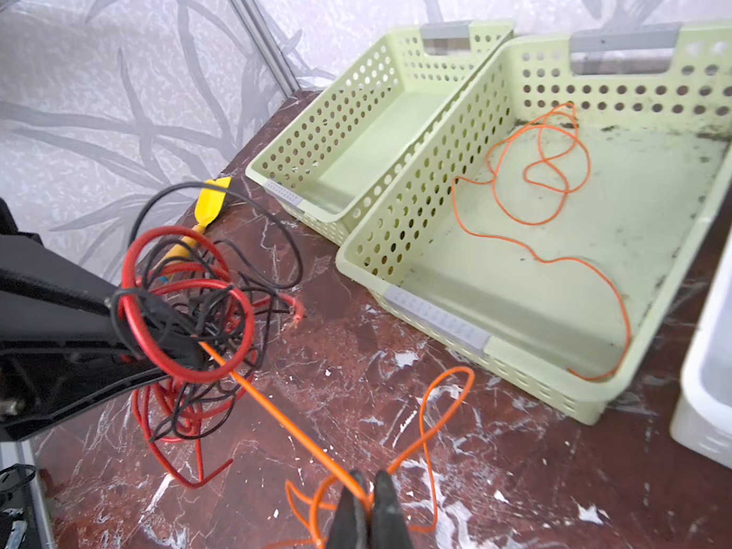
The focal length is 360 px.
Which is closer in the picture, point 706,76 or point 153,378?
point 153,378

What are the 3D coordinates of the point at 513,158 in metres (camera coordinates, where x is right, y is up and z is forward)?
(0.160, 0.117, 0.389)

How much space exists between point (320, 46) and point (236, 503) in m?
0.70

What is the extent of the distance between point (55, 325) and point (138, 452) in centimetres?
34.2

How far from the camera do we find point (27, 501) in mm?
403

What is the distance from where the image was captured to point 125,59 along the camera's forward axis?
603mm

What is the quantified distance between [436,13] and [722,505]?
565mm

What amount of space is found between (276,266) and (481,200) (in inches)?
10.33

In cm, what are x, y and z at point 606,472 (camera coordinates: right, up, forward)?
(14.8, -11.4, 21.7)

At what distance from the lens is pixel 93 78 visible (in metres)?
0.58

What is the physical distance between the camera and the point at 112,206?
64.2cm

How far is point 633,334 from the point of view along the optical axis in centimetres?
24.9

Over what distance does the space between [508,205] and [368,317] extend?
0.17 metres

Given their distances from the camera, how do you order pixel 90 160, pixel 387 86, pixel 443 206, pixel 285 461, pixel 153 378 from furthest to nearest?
pixel 90 160
pixel 387 86
pixel 443 206
pixel 285 461
pixel 153 378

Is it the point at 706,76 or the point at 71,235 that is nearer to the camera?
the point at 706,76

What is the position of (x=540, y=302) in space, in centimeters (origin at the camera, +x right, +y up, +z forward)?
(14.2, -2.2, 28.9)

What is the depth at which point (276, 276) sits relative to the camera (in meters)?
0.45

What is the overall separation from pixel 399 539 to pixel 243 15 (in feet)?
2.81

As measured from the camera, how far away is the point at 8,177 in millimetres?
538

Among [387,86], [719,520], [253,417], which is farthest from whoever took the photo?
[387,86]

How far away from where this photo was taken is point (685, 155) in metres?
0.31

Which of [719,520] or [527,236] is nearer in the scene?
[719,520]

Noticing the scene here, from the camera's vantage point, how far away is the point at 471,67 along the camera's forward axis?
18.07 inches
